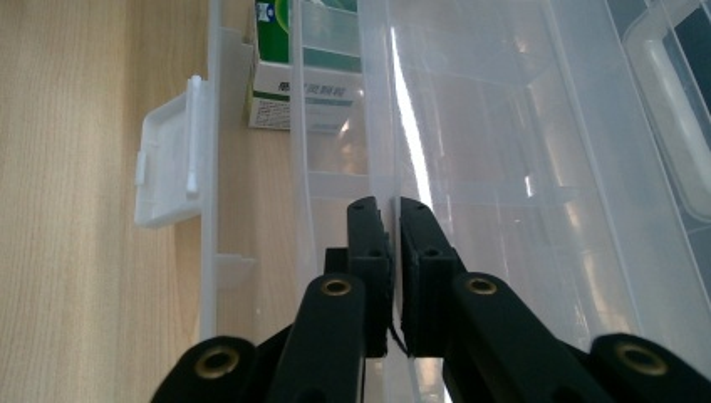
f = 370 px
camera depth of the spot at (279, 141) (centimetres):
29.6
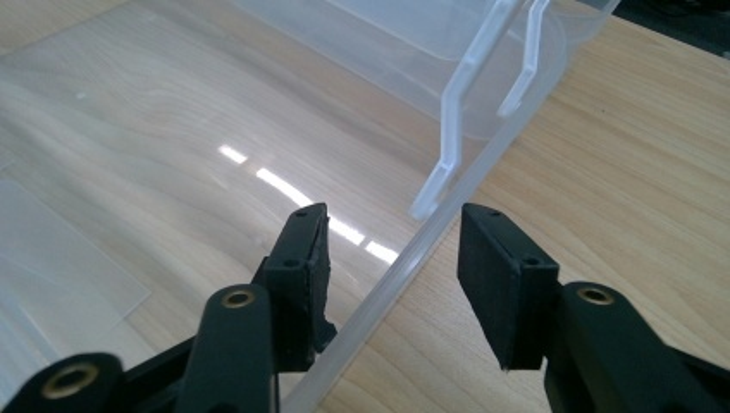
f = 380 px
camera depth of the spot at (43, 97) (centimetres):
24.1
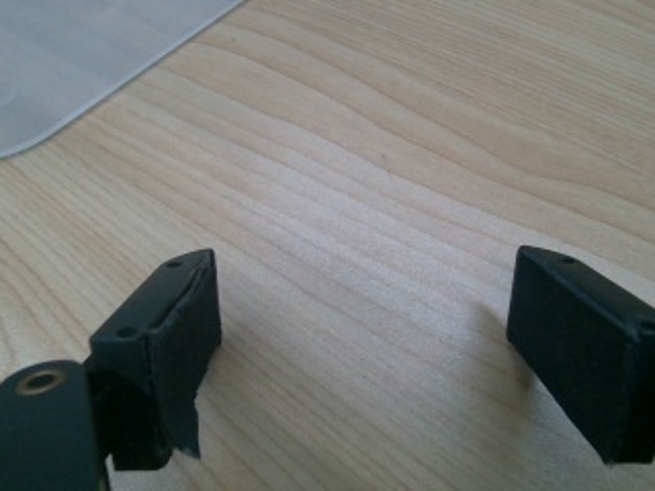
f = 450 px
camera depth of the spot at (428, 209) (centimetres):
12.4
